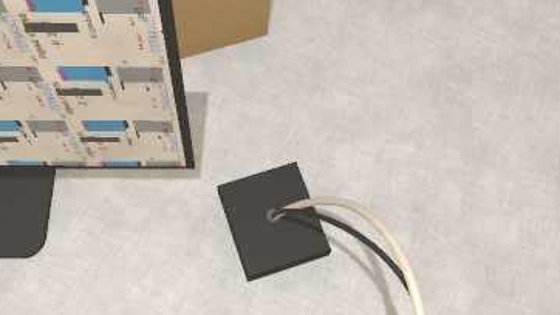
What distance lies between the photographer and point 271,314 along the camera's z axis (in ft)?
2.69

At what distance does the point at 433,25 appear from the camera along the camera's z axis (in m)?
0.99

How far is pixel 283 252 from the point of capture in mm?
821

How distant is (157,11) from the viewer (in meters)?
0.49

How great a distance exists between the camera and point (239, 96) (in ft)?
3.04

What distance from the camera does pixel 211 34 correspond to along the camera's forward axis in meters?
0.91

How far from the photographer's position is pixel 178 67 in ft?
1.86
